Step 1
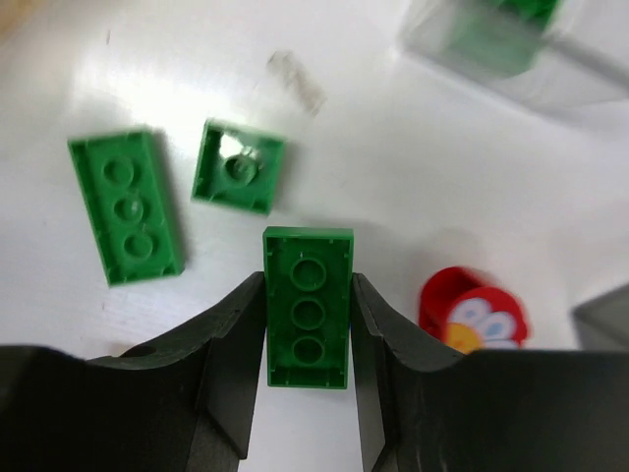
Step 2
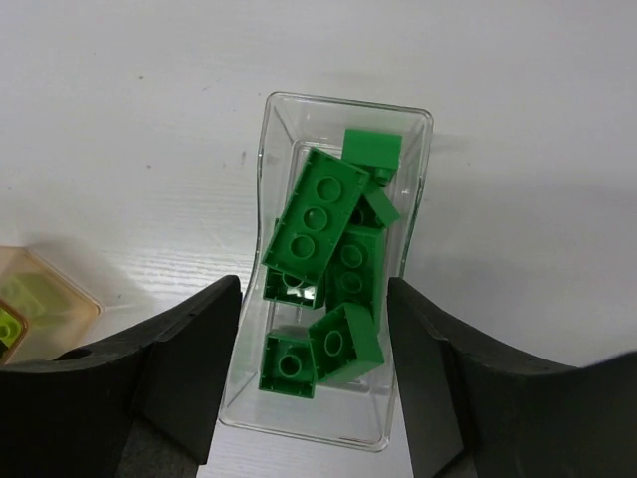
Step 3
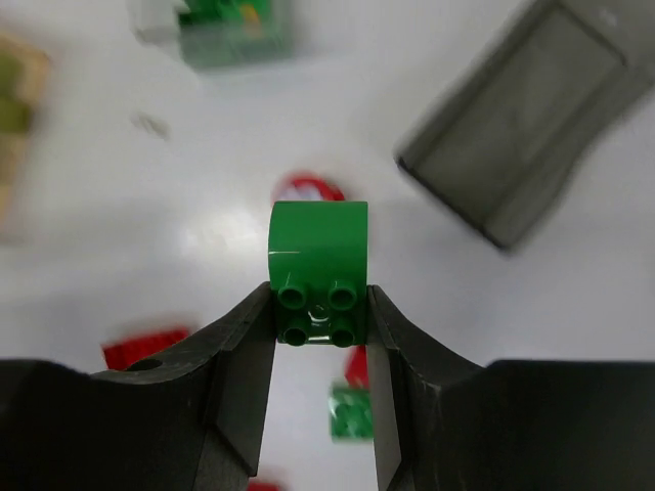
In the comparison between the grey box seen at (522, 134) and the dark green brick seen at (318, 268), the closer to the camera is the dark green brick.
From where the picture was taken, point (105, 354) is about 0.294m away.
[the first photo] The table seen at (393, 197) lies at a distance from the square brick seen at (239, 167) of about 0.072m.
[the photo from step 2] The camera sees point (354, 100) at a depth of 0.251m.
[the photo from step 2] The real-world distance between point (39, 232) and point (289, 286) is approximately 0.180m.
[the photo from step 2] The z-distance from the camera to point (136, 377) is 0.070m.
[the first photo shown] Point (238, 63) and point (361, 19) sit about 0.056m from each other.
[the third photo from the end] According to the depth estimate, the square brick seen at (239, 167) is 0.154m from the camera.
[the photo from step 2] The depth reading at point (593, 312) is 0.234m.
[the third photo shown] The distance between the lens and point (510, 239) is 0.269m.
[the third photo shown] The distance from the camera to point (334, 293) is 0.127m.
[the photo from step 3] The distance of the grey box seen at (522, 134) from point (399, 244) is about 0.109m.
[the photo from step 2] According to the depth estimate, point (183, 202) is 0.252m from the camera.
